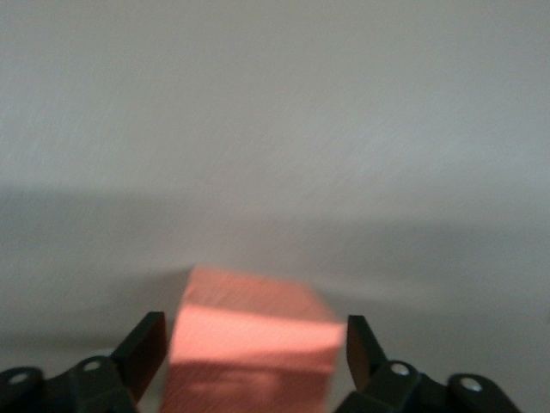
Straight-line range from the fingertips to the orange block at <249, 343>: 0.041 meters.
